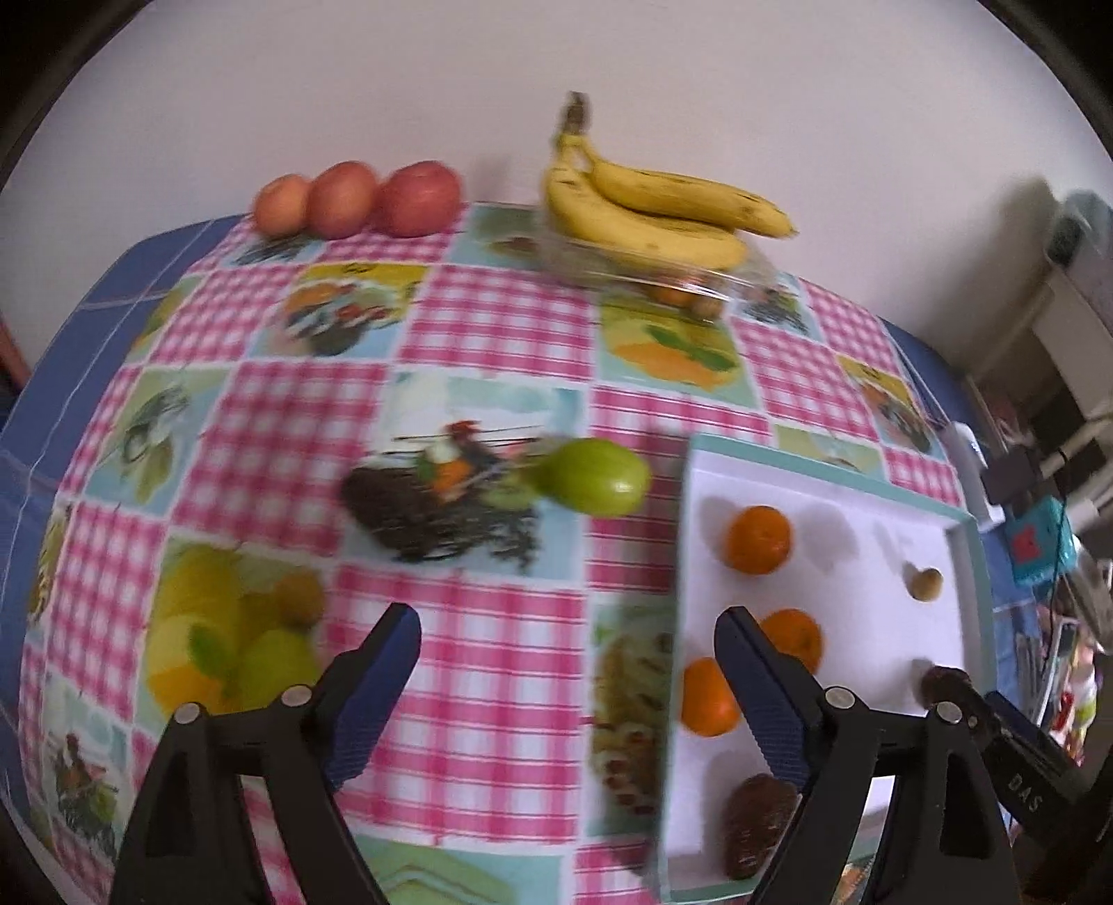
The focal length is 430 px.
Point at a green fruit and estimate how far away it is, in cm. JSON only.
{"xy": [593, 475], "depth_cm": 19.3}
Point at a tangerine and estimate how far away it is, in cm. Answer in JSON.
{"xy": [709, 711], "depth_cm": 14.8}
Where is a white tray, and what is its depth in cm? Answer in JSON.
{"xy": [860, 529], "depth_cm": 23.8}
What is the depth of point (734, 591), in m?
0.205
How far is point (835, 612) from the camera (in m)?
0.208
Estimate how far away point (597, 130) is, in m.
0.293
